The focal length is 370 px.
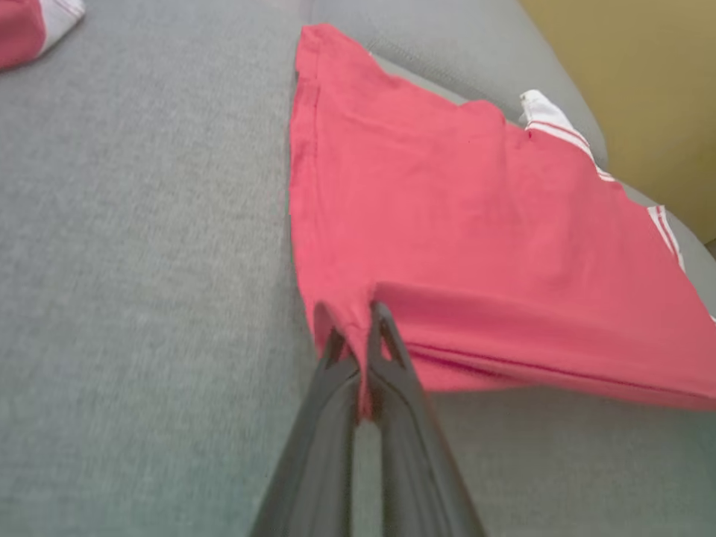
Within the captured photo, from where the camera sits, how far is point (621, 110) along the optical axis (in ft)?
2.452

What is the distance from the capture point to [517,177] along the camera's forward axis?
313mm

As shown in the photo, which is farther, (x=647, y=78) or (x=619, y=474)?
(x=647, y=78)

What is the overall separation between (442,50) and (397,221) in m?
0.450

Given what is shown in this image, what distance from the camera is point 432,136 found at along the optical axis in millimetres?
288

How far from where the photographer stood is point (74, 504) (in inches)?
4.10

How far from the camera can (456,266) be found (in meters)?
0.218

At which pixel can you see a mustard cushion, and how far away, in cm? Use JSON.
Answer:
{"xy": [691, 96], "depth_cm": 63.1}

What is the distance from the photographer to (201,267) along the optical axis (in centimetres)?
15.7

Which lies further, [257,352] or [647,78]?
[647,78]

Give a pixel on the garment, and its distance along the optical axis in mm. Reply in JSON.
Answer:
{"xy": [466, 239], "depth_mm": 237}

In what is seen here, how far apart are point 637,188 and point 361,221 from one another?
744mm

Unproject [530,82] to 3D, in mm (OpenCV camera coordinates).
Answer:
(293, -317, 620)

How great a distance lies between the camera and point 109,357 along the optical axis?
127mm

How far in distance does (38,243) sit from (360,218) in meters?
0.145

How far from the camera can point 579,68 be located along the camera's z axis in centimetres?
88.0

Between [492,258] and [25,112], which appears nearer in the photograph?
[25,112]

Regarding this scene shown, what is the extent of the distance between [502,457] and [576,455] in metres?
0.056

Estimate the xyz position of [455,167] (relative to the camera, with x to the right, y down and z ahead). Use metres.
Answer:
(0.074, -0.076, 0.278)
